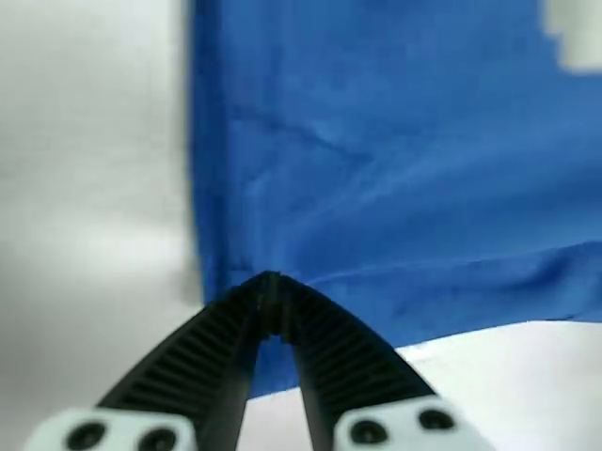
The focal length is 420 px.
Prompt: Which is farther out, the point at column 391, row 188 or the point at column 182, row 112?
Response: The point at column 391, row 188 is the more distant one.

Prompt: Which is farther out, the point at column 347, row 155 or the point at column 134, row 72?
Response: The point at column 347, row 155 is the more distant one.

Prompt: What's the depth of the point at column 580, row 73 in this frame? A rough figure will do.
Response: Close to 13 cm.

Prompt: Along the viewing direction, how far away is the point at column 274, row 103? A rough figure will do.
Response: Its depth is about 12 cm.

